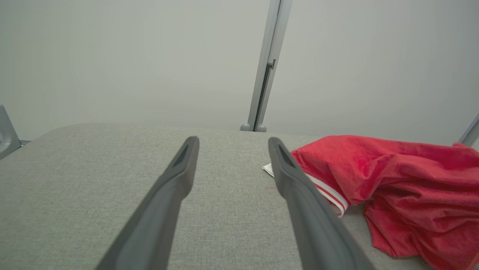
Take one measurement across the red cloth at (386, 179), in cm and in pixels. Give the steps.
Real size ≈ 13.2 cm
Edges: (382, 250), (389, 140)
Size in pixels = sqrt((389 - 382)^2 + (250 - 140)^2) = 110 px
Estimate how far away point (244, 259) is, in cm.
18.8
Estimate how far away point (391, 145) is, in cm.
22.6
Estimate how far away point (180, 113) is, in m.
0.73
